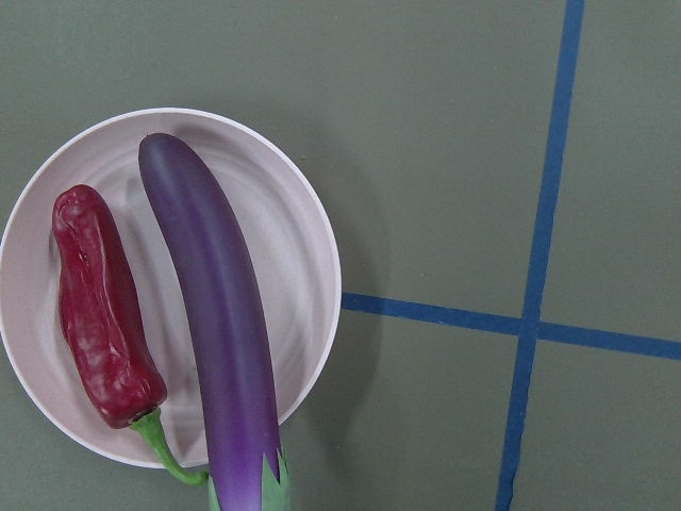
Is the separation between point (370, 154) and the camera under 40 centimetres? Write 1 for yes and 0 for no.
1
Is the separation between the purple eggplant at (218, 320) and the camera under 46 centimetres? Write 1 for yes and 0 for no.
1
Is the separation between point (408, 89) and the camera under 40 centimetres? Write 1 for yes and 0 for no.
1
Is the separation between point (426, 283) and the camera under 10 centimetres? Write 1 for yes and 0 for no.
0
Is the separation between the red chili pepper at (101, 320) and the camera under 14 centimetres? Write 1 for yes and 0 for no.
0
